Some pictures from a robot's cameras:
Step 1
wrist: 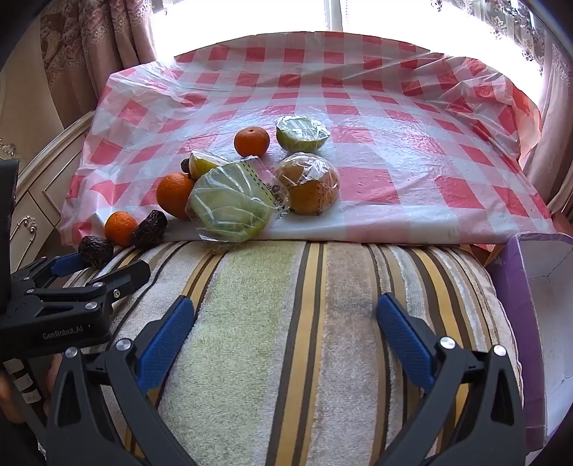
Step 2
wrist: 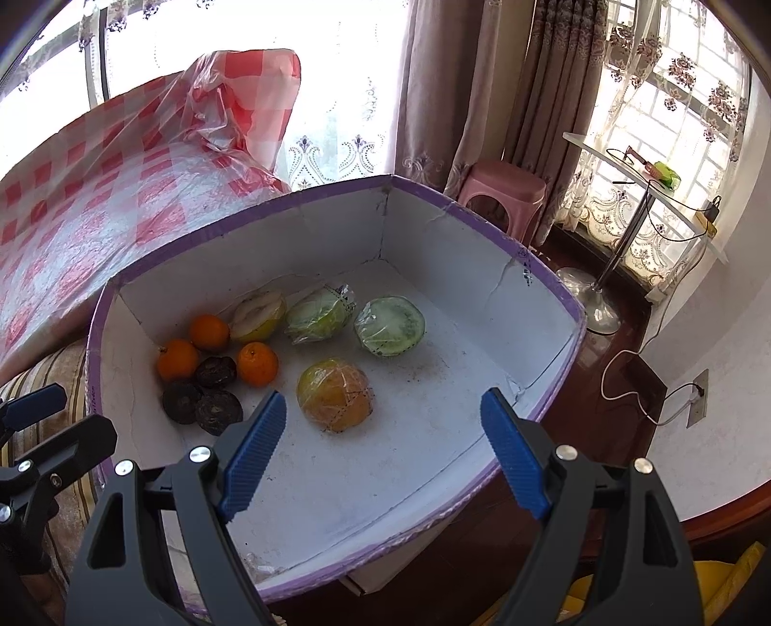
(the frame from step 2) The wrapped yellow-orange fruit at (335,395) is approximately 0.058 m in width.
